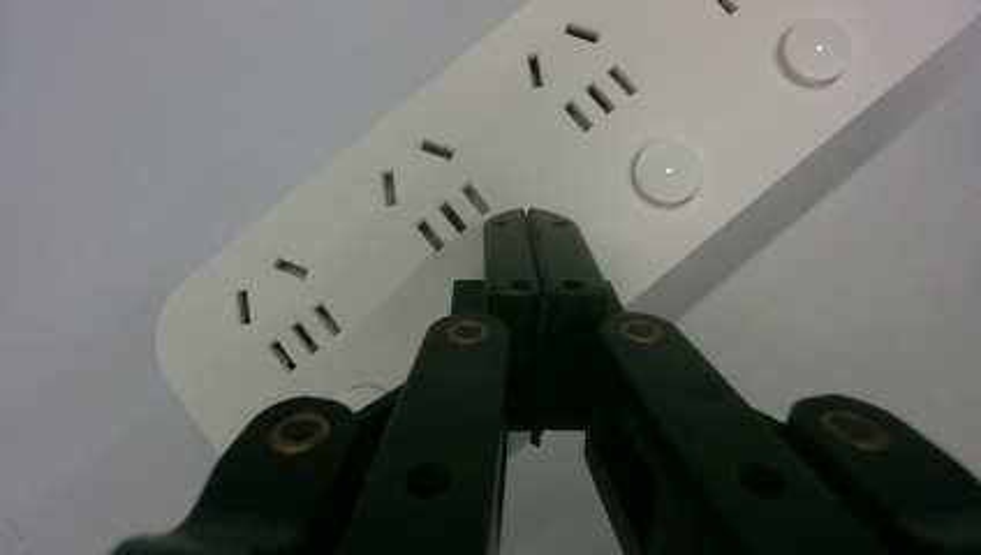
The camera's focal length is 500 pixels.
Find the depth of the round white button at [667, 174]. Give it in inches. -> I'd say 4.2 inches.
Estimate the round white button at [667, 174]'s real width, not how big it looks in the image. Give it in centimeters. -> Just about 1.5 centimeters.
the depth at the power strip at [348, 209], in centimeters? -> The camera is 11.2 centimeters from the power strip at [348, 209].
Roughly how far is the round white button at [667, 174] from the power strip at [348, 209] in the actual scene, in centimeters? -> About 7.0 centimeters, straight-line.
